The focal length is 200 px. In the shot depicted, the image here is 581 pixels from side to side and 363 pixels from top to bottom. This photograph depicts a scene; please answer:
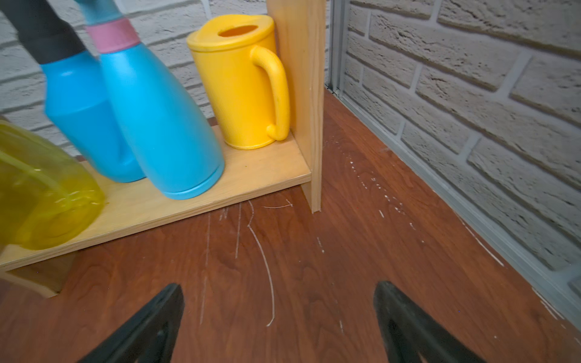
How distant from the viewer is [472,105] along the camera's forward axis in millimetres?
257

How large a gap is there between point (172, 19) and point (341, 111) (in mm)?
388

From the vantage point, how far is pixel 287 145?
26.8 centimetres

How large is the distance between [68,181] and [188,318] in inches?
7.28

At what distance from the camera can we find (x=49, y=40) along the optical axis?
177 mm

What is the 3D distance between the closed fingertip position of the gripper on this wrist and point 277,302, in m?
0.15

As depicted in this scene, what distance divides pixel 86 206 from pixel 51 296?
156 mm

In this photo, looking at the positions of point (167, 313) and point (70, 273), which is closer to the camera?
point (167, 313)

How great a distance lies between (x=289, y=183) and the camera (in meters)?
0.23

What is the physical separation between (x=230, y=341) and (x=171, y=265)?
0.407 ft

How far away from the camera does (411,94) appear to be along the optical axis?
1.150 ft

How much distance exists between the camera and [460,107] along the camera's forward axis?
272mm

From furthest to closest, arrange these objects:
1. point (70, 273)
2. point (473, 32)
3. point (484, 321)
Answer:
point (70, 273), point (473, 32), point (484, 321)

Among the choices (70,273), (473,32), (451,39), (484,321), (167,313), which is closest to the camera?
(167,313)

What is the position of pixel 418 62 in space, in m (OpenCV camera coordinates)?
(0.217, -0.170, 0.318)

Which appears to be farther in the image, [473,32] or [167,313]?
[473,32]

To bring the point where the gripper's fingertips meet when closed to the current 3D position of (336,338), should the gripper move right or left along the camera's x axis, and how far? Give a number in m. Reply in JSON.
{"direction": "right", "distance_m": 0.054}

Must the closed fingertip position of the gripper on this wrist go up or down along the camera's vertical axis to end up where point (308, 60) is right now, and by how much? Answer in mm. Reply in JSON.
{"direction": "up", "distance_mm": 136}

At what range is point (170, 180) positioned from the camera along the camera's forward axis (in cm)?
21.3

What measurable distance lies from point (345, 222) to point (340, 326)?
0.378 feet

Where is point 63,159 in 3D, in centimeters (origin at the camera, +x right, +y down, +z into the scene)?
(-22.4, -1.8, 21.0)

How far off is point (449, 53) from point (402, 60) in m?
0.09

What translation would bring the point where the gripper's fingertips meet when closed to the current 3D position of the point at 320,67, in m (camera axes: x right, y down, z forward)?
(0.030, -0.130, 0.061)

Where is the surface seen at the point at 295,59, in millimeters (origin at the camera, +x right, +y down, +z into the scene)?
(14, -101, 185)

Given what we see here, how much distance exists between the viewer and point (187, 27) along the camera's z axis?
421mm

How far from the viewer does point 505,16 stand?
0.671 feet

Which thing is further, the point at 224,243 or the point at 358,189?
the point at 358,189
